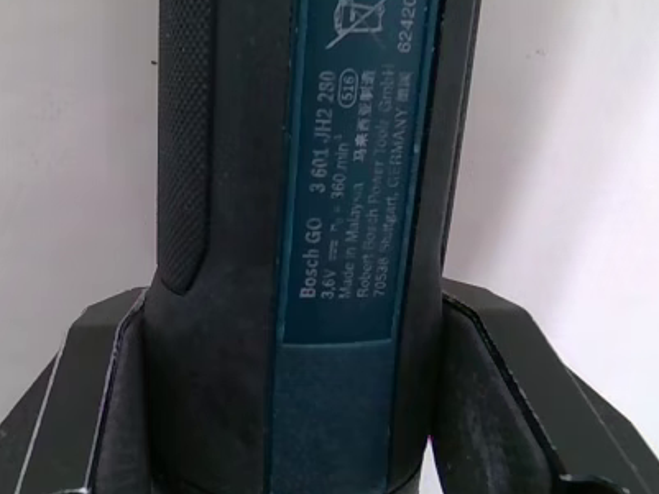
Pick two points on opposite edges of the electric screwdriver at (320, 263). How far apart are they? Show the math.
Actual size ≈ 3.2 cm
Edges: (158, 257), (441, 268)
Apparent size = √((441 − 158)² + (268 − 257)²) = 283 px
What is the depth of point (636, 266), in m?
0.11
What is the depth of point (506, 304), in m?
0.08
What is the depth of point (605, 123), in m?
0.10
